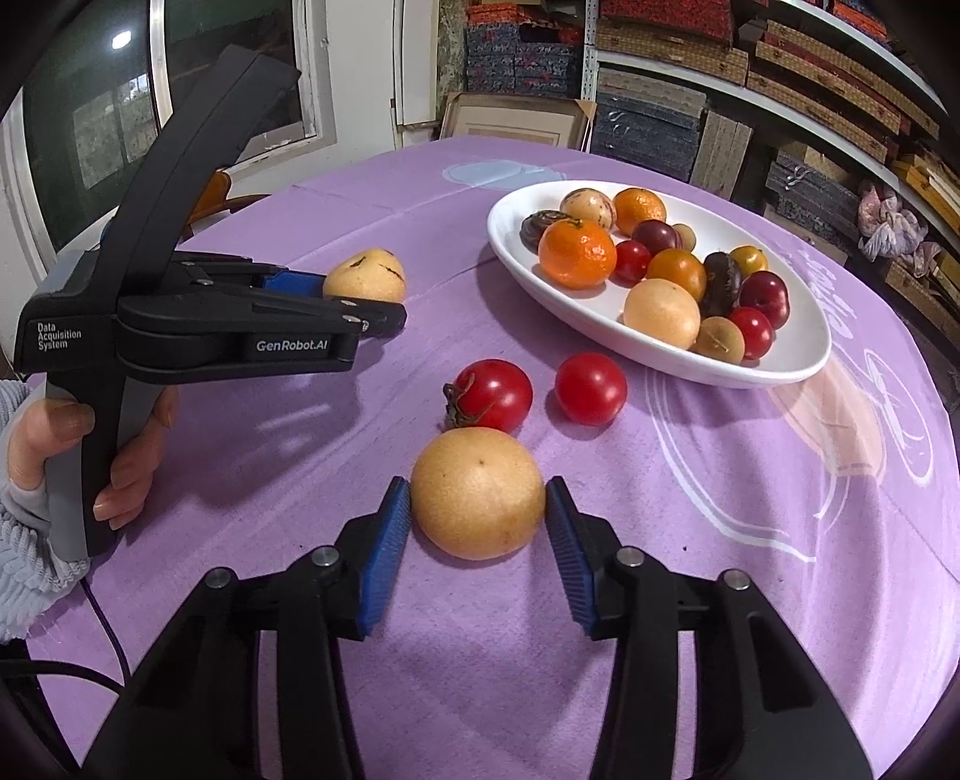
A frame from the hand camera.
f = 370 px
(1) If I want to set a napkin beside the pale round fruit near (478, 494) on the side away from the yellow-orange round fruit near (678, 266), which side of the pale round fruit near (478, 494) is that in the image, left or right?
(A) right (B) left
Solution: B
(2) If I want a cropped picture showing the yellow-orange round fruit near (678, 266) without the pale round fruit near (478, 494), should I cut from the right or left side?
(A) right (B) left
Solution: B
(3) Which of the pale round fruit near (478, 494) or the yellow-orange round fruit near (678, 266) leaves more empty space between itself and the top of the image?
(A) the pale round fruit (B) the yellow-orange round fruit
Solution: A
